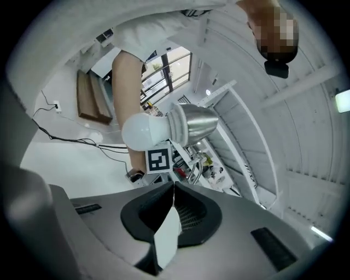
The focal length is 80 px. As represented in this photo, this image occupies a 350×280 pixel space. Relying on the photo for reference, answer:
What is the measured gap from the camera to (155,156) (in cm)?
20.0

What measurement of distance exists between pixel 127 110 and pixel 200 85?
7.274 meters

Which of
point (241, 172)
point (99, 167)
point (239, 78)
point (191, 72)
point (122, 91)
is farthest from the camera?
point (191, 72)

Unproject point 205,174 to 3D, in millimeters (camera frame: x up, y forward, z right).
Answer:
(-434, 952, 387)

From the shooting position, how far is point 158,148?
203mm

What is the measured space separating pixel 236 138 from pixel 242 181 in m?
0.679

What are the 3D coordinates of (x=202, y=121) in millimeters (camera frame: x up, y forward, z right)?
(22, 93, 33)

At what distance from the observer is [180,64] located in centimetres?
389.4

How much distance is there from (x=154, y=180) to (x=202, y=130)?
6.93 inches

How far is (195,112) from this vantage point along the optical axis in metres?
0.092

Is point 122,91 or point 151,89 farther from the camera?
point 151,89

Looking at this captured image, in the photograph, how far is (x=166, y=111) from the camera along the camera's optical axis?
255.92 inches

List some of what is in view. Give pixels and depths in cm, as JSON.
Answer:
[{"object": "white bulb", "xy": [144, 132], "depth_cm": 8.8}]

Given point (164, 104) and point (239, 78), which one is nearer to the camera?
point (239, 78)

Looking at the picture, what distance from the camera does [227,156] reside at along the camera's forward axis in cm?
93.5

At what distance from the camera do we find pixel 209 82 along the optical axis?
458.6 centimetres

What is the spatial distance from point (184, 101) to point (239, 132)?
641.9 cm

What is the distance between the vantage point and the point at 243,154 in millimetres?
1193
